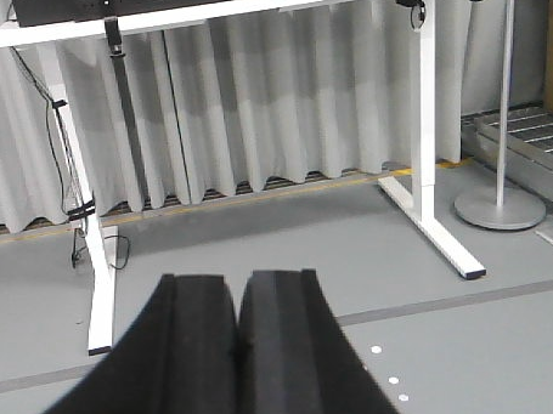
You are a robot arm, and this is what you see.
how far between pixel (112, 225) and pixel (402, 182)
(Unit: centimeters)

111.3 centimeters

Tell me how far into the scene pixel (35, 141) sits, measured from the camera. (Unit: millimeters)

2058 millimeters

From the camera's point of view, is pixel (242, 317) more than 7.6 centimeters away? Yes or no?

yes

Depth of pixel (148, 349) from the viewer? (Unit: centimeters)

9.5 centimeters

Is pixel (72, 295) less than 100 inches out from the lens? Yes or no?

yes

